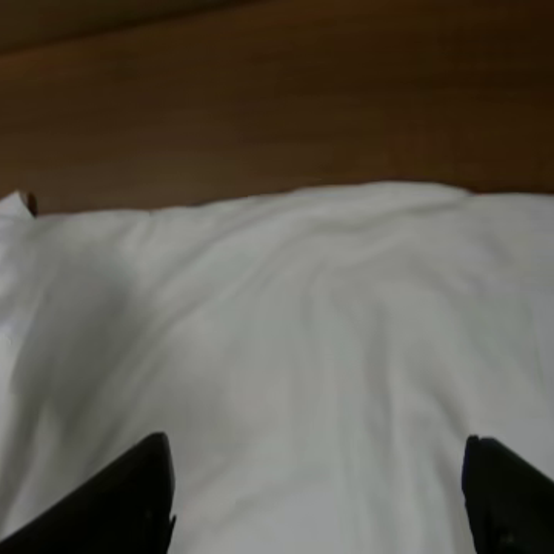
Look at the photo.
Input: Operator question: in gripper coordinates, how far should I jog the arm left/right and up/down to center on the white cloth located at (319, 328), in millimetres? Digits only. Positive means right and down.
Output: -9, 113
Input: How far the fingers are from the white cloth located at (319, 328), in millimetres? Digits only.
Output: 265
